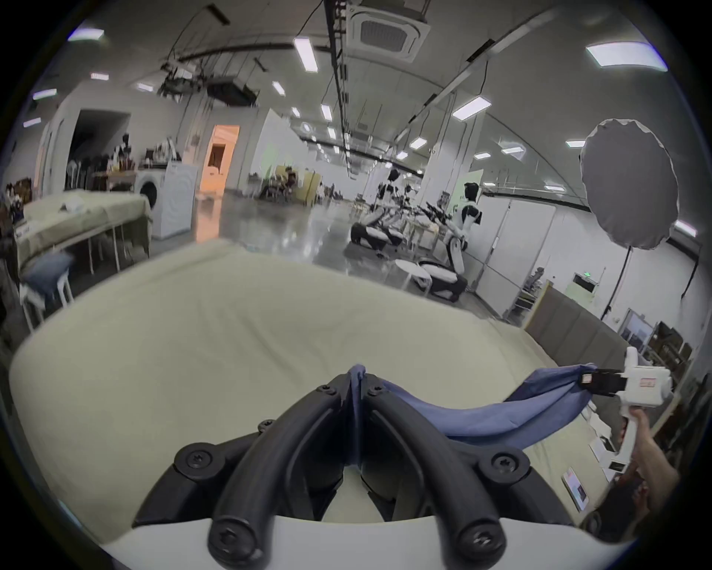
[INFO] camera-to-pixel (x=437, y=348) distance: 0.640 m
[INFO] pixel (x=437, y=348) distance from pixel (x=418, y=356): 0.113 m
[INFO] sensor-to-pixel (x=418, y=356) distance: 0.566 m
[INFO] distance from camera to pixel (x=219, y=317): 0.443 m
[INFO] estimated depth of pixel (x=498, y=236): 2.973 m
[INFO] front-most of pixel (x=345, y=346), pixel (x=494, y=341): Pixel (x=345, y=346)
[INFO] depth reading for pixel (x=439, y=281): 2.469 m
